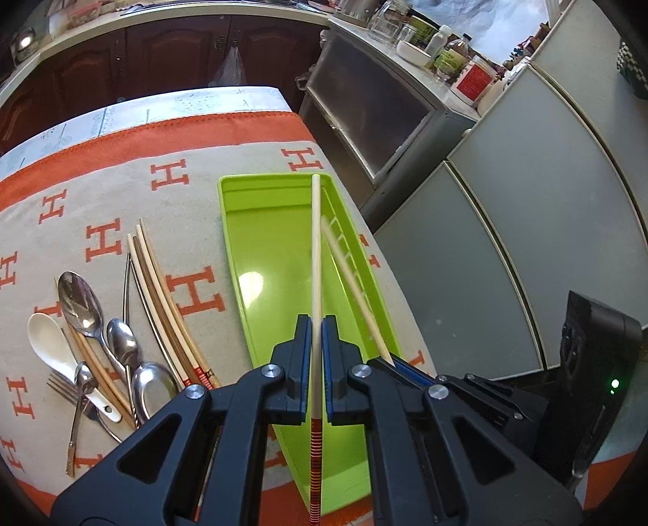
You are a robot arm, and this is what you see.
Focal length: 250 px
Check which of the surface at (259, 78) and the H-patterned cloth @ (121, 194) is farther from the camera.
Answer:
surface at (259, 78)
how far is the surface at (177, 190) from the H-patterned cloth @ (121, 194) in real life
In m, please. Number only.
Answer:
0.072
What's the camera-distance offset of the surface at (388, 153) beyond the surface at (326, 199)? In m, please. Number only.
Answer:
0.367
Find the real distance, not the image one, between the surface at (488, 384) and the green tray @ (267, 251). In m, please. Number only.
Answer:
0.222
